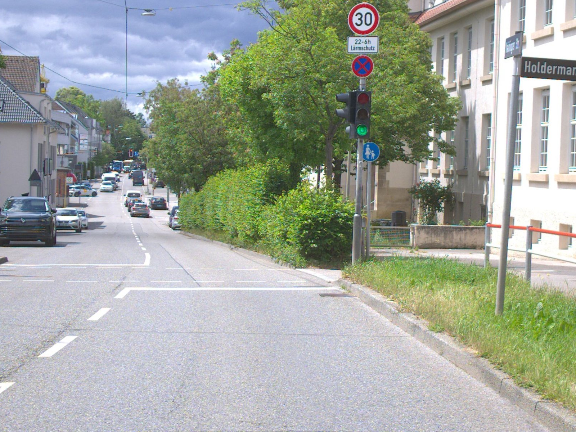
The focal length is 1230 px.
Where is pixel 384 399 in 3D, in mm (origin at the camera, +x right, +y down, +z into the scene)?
(723, 1364, 9250)

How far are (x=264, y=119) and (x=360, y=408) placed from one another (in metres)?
25.4

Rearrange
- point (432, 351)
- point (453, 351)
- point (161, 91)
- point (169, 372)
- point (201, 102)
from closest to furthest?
point (169, 372) < point (453, 351) < point (432, 351) < point (201, 102) < point (161, 91)

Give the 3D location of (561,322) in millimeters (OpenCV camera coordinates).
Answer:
(2452, 952, 11123)

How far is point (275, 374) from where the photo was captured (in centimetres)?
1050

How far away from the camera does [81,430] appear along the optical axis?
25.8 feet

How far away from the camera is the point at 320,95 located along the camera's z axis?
89.1ft

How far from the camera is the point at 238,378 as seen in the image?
33.3 ft

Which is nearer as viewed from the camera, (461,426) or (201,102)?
(461,426)

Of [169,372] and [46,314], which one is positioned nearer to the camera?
[169,372]

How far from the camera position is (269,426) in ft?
26.5

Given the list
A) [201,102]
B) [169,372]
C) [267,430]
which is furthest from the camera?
[201,102]

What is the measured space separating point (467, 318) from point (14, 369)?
4.83m

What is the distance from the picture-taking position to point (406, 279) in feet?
56.7

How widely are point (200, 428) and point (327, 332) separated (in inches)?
221

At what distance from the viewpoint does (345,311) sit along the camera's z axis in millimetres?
15998

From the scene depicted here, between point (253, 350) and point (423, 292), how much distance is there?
4803mm

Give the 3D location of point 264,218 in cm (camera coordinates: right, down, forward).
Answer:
(-68, 8, 3525)

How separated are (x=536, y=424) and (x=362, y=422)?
1167mm

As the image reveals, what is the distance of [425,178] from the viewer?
2516 inches

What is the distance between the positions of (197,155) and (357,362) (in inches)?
2197

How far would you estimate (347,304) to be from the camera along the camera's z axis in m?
17.0

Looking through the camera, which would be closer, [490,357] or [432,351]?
[490,357]
